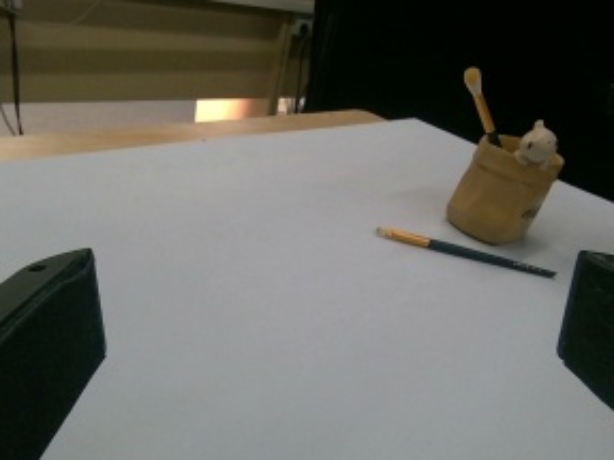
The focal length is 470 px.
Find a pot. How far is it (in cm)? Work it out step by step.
Position in the image: (501, 193)
Endpoints: (476, 239), (518, 159)
Size in pixels = sqrt((518 - 476)^2 + (239 - 159)^2) = 90 px
Real size: about 7.3 cm
Depth = focal length * real size / size in pixels = 470 * 7.3 / 90 = 38.1 cm
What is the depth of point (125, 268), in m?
0.28
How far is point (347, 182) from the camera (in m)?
0.46
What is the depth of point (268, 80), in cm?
196.9
